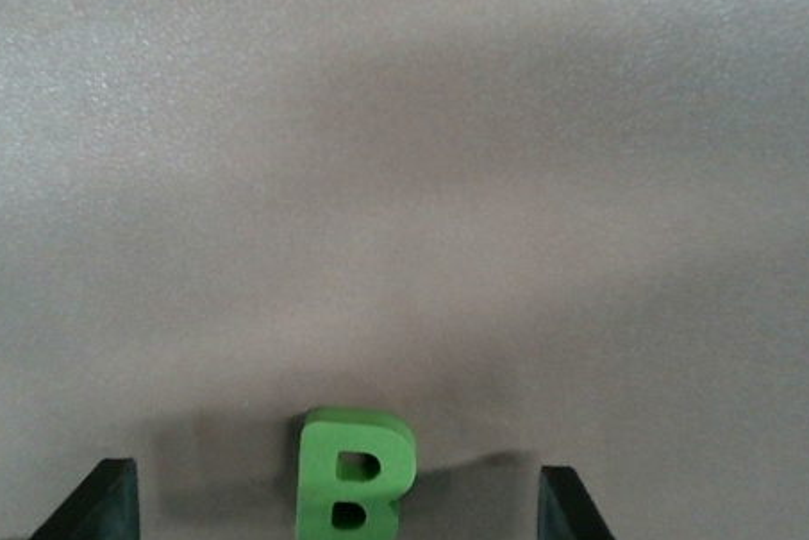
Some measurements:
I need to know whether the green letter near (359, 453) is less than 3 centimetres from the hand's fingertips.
Yes
